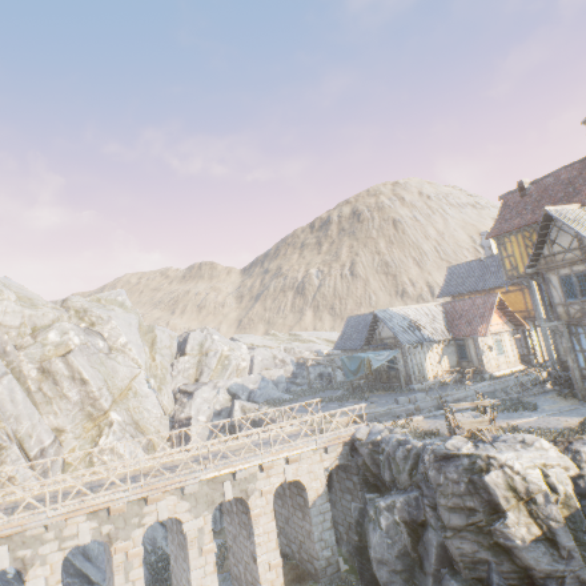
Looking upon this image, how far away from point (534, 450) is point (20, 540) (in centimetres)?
1872

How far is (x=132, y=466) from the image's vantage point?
21016 mm

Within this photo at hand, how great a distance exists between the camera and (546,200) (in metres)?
27.4

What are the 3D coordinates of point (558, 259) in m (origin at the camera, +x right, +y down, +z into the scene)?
(13.95, -1.95, 24.60)

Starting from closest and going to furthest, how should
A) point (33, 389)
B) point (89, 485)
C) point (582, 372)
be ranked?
point (89, 485) → point (582, 372) → point (33, 389)

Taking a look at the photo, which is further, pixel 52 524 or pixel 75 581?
pixel 75 581

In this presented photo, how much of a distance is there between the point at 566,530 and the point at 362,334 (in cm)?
2594

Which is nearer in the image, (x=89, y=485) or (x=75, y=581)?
(x=89, y=485)

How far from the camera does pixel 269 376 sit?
43980mm

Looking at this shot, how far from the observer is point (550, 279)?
25.3 m

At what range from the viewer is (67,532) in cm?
1616

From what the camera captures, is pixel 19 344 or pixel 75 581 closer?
pixel 75 581

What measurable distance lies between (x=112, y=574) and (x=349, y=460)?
11.9 meters

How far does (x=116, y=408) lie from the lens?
108 ft

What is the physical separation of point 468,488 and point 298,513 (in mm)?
9016

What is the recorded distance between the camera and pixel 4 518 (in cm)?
1500

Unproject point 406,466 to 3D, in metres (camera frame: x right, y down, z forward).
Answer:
(4.66, 7.29, 19.54)

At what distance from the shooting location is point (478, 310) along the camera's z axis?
36.6 metres

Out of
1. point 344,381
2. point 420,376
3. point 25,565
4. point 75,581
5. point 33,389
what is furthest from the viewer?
point 344,381

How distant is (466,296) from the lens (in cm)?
4245

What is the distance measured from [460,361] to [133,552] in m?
28.5

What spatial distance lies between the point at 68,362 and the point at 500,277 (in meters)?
36.7

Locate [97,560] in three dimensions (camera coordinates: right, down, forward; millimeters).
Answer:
(-11043, 14848, 23956)
